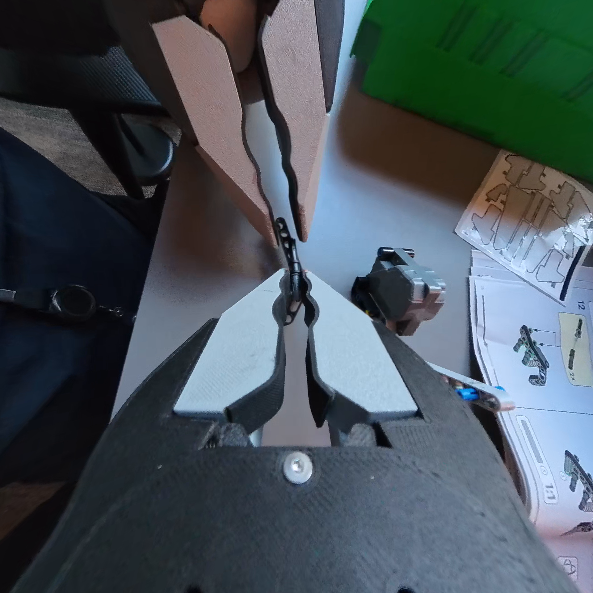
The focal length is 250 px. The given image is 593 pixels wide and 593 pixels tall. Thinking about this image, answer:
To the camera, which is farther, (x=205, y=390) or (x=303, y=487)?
(x=205, y=390)

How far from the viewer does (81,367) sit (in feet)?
0.667

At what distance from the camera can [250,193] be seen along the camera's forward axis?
0.127m

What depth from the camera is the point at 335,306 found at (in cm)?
10.4

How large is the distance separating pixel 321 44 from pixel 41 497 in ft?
3.831

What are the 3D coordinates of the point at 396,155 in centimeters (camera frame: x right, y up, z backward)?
(8.4, 11.8, -20.9)

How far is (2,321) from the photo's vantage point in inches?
6.45

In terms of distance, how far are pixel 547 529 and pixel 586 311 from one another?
0.167 metres

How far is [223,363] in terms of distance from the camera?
0.077m

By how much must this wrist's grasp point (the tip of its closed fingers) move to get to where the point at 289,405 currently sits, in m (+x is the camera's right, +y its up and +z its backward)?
(-0.005, -0.088, -0.017)

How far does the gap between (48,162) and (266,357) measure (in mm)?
311

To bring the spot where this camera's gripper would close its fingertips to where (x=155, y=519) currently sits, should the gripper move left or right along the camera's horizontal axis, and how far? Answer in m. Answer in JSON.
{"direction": "left", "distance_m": 0.024}

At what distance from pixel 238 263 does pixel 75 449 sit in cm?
25.6

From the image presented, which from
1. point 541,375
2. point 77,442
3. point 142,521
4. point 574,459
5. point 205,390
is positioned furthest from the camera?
point 77,442

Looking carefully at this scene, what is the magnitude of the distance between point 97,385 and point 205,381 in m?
0.218

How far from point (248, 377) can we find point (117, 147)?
1.481 ft

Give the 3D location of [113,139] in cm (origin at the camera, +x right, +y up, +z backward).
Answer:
(-25.7, 22.0, -34.9)

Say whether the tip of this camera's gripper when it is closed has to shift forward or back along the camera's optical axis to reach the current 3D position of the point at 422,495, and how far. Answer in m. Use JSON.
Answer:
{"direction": "back", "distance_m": 0.107}

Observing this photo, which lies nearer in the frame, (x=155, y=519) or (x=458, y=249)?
(x=155, y=519)

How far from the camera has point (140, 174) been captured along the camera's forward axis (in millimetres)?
907

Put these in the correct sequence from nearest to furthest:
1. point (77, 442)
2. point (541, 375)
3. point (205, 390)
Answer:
point (205, 390) → point (541, 375) → point (77, 442)

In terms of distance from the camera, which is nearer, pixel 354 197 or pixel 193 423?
pixel 193 423

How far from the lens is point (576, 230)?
0.719 ft

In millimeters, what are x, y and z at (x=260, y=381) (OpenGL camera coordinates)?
(-10, -24, -71)

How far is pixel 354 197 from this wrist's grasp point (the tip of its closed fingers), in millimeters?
92

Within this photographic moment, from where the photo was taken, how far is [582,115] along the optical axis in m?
0.177

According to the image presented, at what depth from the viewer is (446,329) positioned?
0.191 metres
